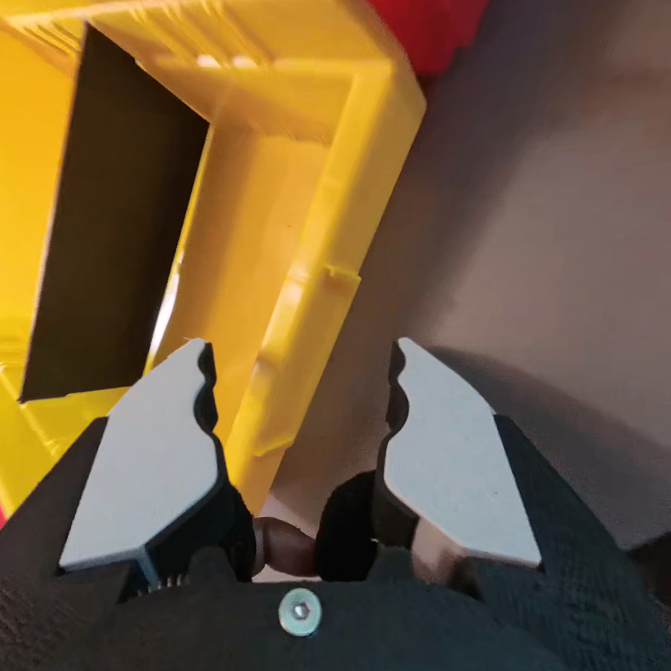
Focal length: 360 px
Question: What is the depth value of the surface at 639,488? Report lengths in metres.
Answer: 0.119 m

Question: Of the surface at 278,46 and the surface at 398,265, which one is farther from the camera?
Answer: The surface at 398,265

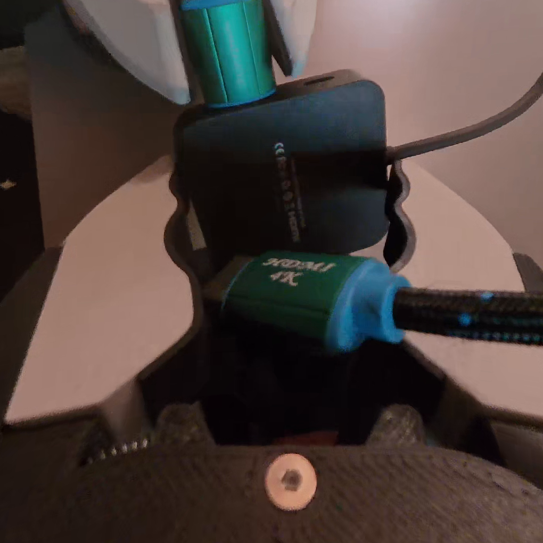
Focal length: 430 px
Question: What is the depth value of the surface at 321,358? Report lengths in metres.
Answer: 0.152 m

Question: Of the surface at 402,202 and the surface at 51,355, which one is farther from the camera?
Answer: The surface at 402,202

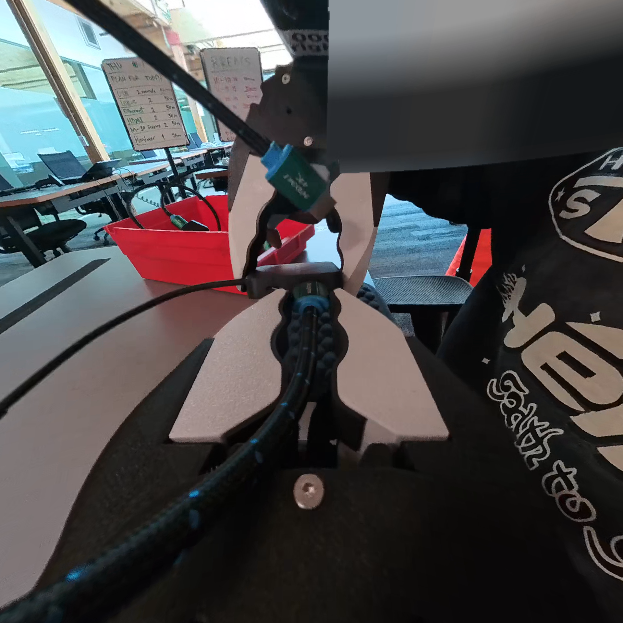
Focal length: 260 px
Question: What is the depth value of the surface at 299,216? Report lengths in metres.
Answer: 0.224 m

Question: Of the surface at 180,240 and the surface at 622,182, which one is farther from the camera?
Answer: The surface at 180,240

